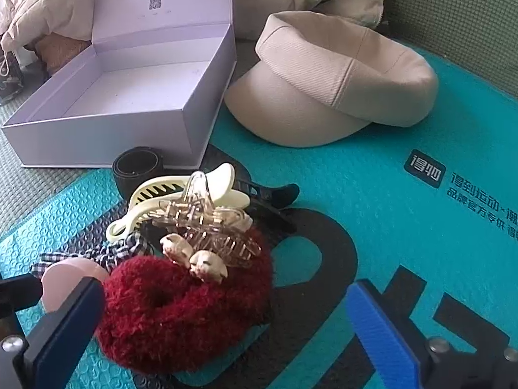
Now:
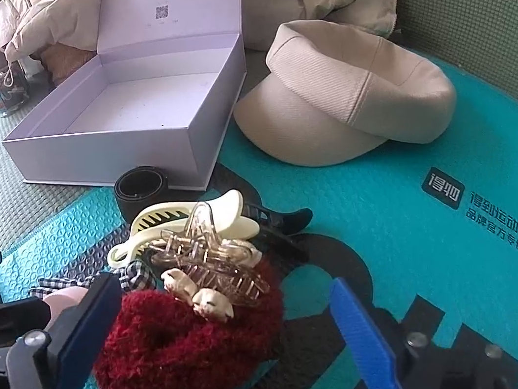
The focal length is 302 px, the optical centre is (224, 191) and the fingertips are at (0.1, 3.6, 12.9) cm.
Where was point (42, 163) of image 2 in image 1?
[41, 147]
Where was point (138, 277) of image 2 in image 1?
[137, 246]
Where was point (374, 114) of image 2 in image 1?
[358, 99]
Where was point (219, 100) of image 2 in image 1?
[210, 87]
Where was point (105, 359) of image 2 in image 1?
[108, 318]
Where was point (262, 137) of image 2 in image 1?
[252, 121]
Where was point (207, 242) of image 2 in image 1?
[202, 207]
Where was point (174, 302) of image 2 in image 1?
[171, 267]
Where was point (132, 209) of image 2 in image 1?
[130, 186]
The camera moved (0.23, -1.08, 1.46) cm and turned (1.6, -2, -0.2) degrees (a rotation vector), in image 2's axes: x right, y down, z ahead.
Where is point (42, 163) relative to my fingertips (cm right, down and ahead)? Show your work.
Match in image 1: (41, 147)
Lens distortion: too large to triangulate
Depth by eye ≈ 26.4 cm
Right of the camera ≈ -18.4 cm
Down from the camera ≈ -2.9 cm
From the fingertips = (right, down, depth) − fingertips = (-18.4, -2.9, 26.4) − (0.1, 3.6, 12.9) = (-18.5, -6.5, 13.5) cm
Would closing now pinch that exact spot? no
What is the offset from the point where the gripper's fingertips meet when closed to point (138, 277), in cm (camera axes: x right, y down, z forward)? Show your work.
Match in image 1: (137, 246)
Lens distortion: too large to triangulate
Depth by eye ≈ 16.3 cm
Right of the camera ≈ -4.9 cm
Down from the camera ≈ 4.9 cm
From the fingertips = (right, down, depth) − fingertips = (-4.9, 4.9, 16.3) − (0.1, 3.6, 12.9) = (-5.0, 1.3, 3.4) cm
Would closing now pinch that exact spot? no
